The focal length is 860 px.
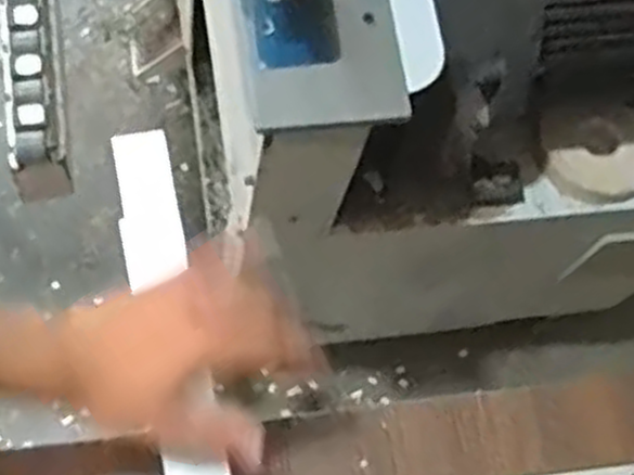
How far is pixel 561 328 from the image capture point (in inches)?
64.16

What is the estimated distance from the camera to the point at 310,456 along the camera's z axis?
0.689 m

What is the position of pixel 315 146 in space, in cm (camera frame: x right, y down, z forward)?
(-0.3, -8.3, 84.4)

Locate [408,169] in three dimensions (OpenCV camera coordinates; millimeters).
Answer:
(97, -71, 994)

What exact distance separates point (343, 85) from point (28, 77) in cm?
27.7

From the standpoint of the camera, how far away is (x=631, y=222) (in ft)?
3.819

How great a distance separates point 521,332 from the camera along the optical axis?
1624 mm

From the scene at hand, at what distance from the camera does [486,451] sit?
28.24 inches

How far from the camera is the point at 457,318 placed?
1.416 metres

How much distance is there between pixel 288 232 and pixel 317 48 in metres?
0.212

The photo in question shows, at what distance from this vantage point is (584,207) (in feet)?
3.656

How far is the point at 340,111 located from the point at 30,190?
289mm

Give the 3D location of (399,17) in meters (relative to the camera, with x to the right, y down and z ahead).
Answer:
(0.068, -0.186, 0.798)

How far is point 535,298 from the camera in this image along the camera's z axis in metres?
1.391

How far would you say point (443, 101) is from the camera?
3.075 feet
